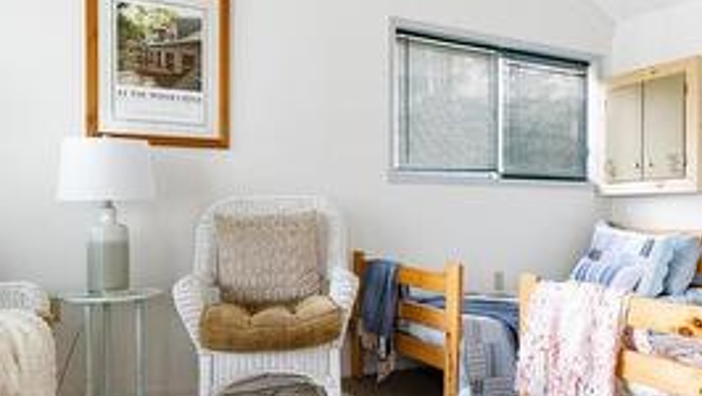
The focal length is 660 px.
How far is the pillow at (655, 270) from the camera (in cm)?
377.3
